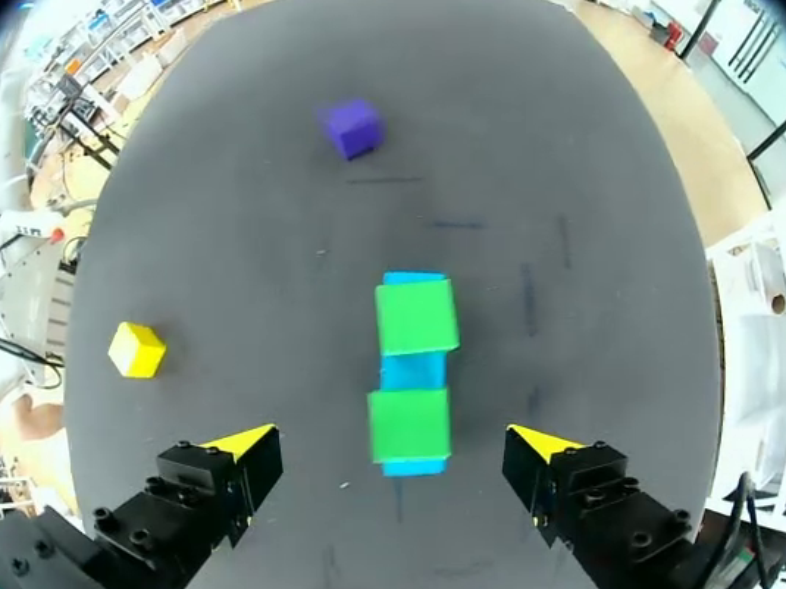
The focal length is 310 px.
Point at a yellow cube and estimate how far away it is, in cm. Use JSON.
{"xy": [137, 353], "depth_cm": 15.6}
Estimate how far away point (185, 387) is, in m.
0.182
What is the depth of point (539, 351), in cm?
17.8
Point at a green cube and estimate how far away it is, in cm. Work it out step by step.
Location: (409, 419)
Opposite edges: (371, 427), (449, 422)
Size in pixels = √((449 − 371)² + (427 − 422)²) = 78 px
Actual size ≈ 3.2 cm
Distance = focal length × actual size / size in pixels = 310 × 3.2 / 78 = 12.7 cm
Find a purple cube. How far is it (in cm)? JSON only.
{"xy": [353, 122], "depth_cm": 18.1}
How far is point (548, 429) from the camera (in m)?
0.169
